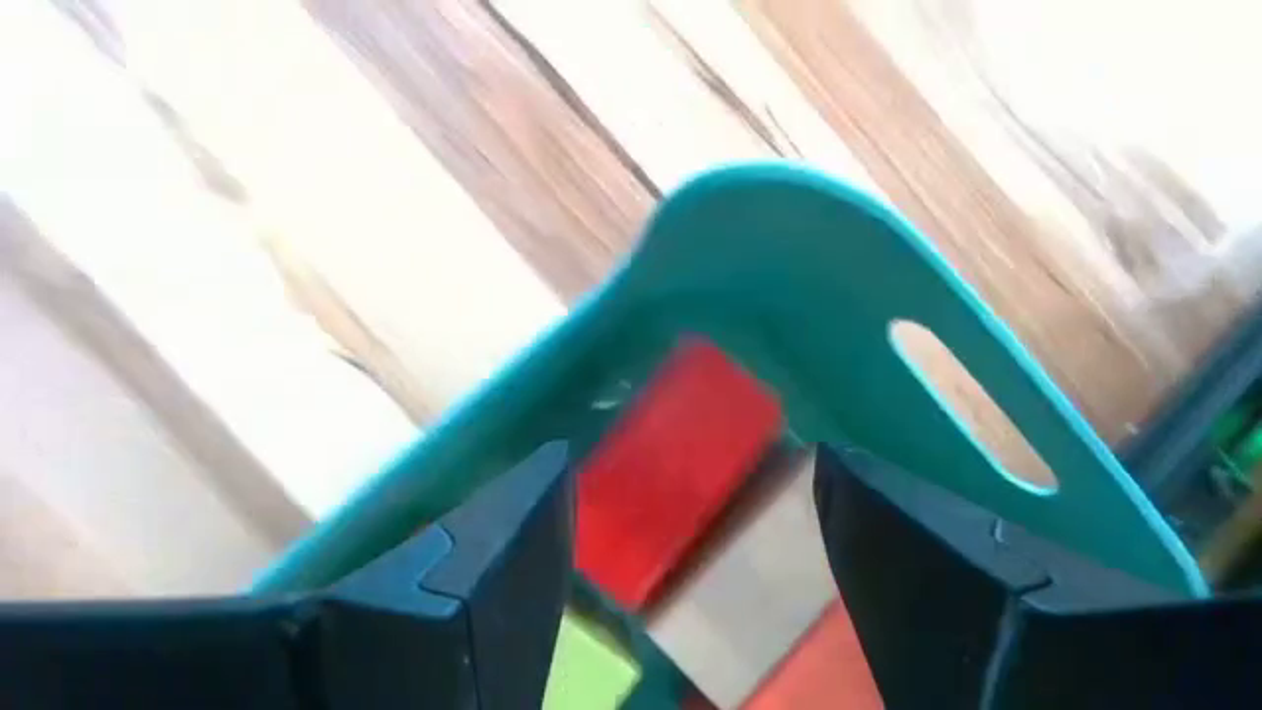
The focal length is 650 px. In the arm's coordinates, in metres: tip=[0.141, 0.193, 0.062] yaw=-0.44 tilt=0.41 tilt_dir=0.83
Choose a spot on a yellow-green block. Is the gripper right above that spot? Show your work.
Yellow-green block: at (594, 677)
Where the gripper would land: (669, 442)
Gap right in the picture: about -0.016 m
Gap up in the picture: about -0.057 m
Picture right, in the arm's axes = (cos(yaw), sin(yaw)) = (cos(-0.44), sin(-0.44)) = (0.905, -0.426)
Picture up, in the arm's axes = (-sin(yaw), cos(yaw)) = (0.426, 0.905)
Move = gap right * picture right + gap up * picture up = -0.016 * (0.905, -0.426) + (-0.057) * (0.426, 0.905) = (-0.039, -0.045) m
Goal = tip + move = (0.141, 0.193) + (-0.039, -0.045) = (0.102, 0.148) m
Length of the move = sqrt((-0.039)^2 + (-0.045)^2) = 0.060 m
Lined up (within 0.02 m)? 0.060 >= 0.02, so no
